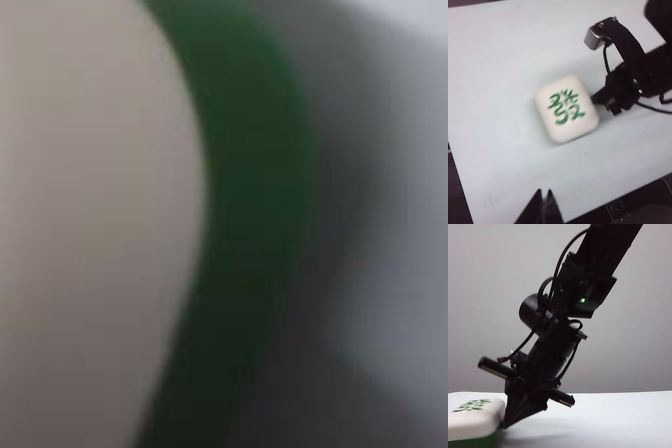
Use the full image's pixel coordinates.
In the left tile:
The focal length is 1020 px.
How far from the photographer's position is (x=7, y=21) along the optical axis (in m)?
0.09

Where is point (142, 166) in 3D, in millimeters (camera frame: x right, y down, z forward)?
(-7, -5, 88)

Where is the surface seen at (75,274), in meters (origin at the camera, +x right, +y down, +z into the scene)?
(-0.012, 0.004, 0.085)

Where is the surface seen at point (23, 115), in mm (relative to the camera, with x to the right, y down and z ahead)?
(-16, -9, 82)

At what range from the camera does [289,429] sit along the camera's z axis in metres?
0.13

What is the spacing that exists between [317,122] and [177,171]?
38 mm

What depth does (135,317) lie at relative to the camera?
89 millimetres

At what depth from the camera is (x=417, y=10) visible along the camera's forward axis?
0.12 m

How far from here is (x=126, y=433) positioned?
0.09 m

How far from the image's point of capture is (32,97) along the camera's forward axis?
83mm

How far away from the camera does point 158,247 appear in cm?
8.9

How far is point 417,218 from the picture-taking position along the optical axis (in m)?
0.12

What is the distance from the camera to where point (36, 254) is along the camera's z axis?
0.08 meters
